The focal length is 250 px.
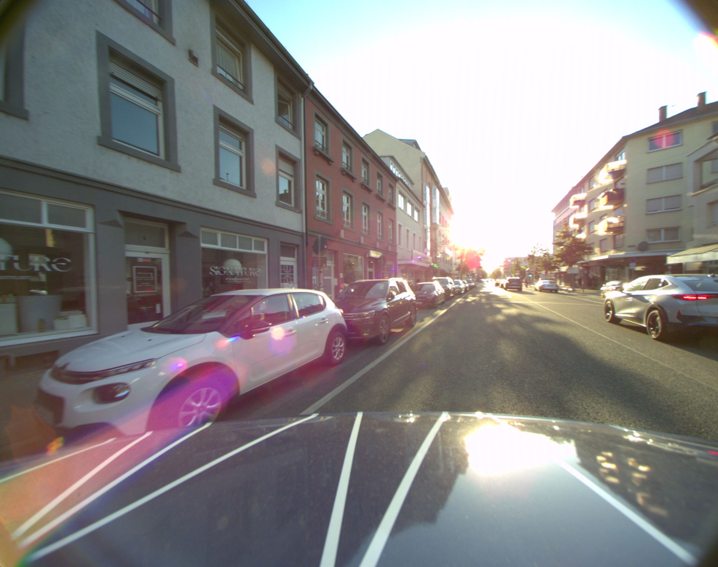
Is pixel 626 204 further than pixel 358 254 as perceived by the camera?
Yes

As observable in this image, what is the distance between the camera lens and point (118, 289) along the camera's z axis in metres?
5.36

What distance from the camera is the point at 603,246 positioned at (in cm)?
3228

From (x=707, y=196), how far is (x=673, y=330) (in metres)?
21.2

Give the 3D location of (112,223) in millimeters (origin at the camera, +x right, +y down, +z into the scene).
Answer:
(-5093, -1290, 5168)

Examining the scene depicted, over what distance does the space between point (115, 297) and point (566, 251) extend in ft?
124

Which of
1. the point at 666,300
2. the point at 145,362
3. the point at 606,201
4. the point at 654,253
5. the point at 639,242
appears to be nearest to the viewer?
the point at 145,362

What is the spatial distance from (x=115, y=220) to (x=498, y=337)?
384 inches

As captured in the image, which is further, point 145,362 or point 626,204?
point 626,204

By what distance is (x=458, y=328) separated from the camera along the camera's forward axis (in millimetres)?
8808

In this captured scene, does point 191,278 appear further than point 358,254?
No

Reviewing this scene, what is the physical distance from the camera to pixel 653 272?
29.2m

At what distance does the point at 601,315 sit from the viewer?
35.9ft

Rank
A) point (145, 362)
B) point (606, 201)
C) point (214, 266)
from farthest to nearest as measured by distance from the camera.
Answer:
point (606, 201) → point (214, 266) → point (145, 362)

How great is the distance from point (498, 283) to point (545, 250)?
10.4 meters

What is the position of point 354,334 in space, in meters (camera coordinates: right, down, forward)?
(-0.12, 1.06, 5.54)

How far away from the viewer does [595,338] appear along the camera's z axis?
267 inches

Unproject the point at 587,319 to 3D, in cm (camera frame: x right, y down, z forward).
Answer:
(883, 129, 982)

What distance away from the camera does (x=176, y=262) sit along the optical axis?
6.34 m

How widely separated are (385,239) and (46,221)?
16350 millimetres

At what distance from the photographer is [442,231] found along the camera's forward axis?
4197 centimetres

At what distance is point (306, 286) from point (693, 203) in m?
27.7

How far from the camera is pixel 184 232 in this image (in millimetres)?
6395
